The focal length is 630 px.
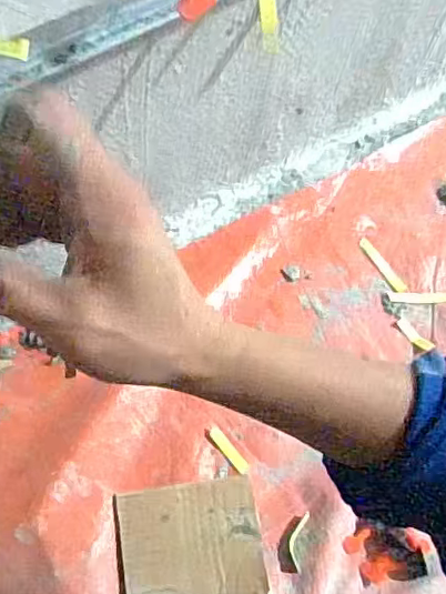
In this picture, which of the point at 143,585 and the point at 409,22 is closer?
the point at 143,585

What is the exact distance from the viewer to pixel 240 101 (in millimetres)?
662

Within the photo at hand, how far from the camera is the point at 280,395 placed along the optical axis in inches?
10.76

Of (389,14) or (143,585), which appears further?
(389,14)

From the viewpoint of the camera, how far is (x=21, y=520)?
0.62m

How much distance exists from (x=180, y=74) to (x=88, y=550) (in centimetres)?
46.5

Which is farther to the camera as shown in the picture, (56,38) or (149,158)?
(149,158)

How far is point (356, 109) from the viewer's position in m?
0.83

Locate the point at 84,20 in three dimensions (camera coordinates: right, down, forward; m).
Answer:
(-0.100, -0.195, 0.469)

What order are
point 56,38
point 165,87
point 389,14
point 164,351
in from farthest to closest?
point 389,14 → point 165,87 → point 56,38 → point 164,351

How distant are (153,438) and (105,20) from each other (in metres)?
0.41

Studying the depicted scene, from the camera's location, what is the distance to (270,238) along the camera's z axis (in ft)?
2.59

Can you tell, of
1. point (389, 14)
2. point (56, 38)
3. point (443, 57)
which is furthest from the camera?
point (443, 57)

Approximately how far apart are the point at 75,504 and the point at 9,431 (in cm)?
11.0

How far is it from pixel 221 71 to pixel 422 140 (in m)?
0.39

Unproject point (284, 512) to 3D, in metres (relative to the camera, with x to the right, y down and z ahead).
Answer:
(0.066, 0.231, 0.651)

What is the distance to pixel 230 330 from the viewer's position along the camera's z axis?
0.871 ft

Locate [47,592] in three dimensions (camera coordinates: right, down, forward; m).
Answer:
(-0.176, 0.295, 0.592)

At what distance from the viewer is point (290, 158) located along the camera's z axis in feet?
2.70

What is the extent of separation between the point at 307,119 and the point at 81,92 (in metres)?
0.34

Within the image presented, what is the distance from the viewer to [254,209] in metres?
0.82

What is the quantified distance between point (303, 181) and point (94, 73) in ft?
1.28

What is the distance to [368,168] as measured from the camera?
856 millimetres
